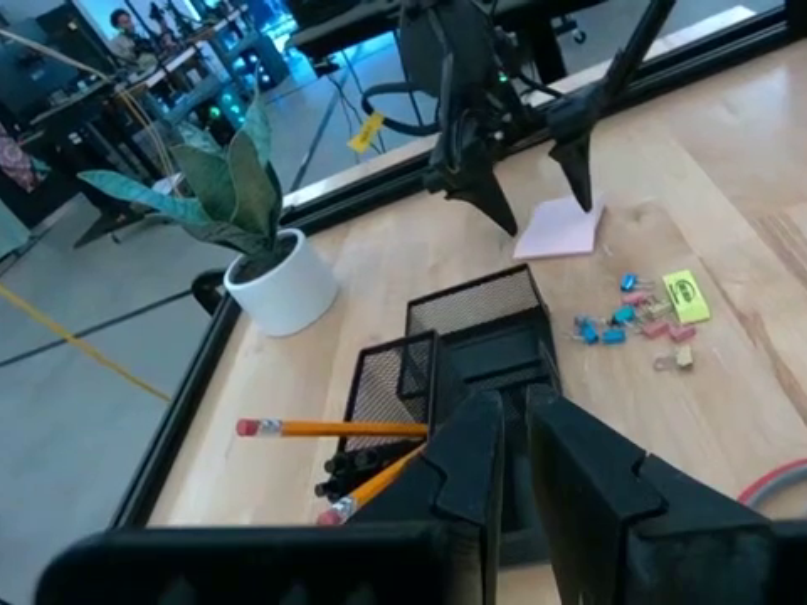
How long is a straight line from the fingertips to the pencil near x=389, y=429, in centimetres? Round it. -> 18
